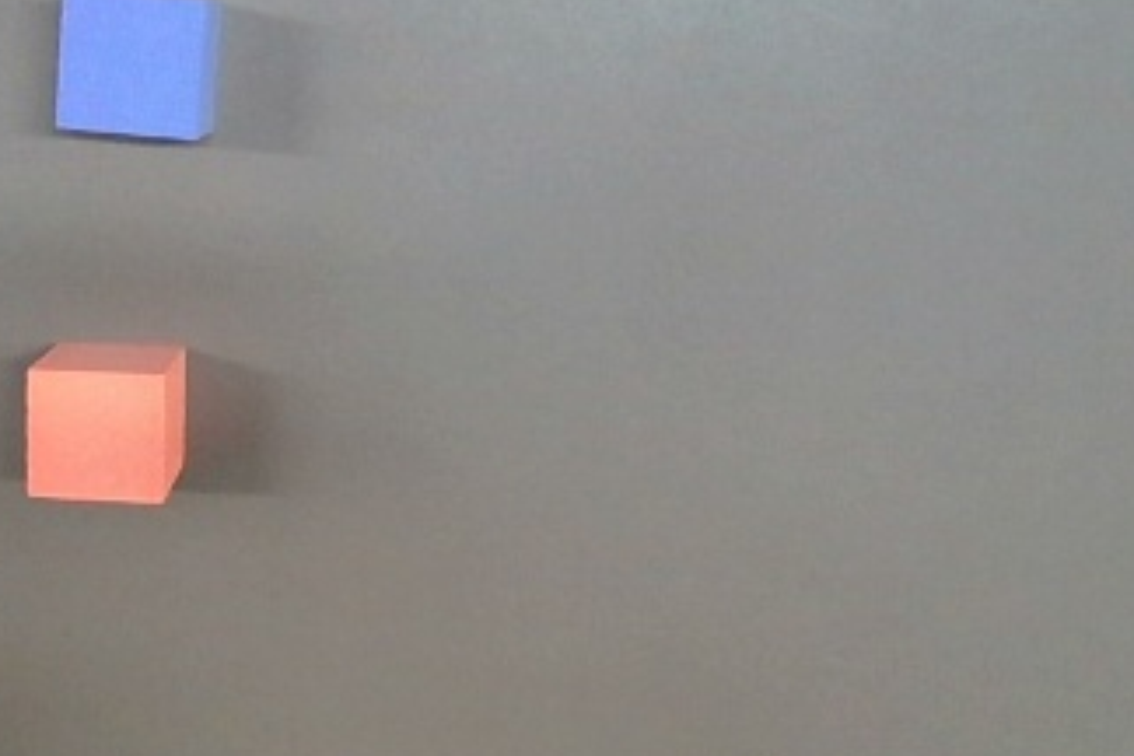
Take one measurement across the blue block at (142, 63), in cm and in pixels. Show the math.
Real size ≈ 6.6 cm
Edge pixels: (61, 59), (215, 68)
Size in pixels = √((215 − 61)² + (68 − 59)²) = 154 px
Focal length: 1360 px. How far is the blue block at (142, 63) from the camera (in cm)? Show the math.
Distance = focal length × real size / size in pixels = 1360 × 6.6 / 154 = 58.3 cm
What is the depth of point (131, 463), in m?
0.60
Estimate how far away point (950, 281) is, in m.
0.65
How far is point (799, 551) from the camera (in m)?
0.68
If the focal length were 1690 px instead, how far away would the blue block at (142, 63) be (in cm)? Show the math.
Distance = focal length × real size / size in pixels = 1690 × 6.6 / 154 = 72.4 cm
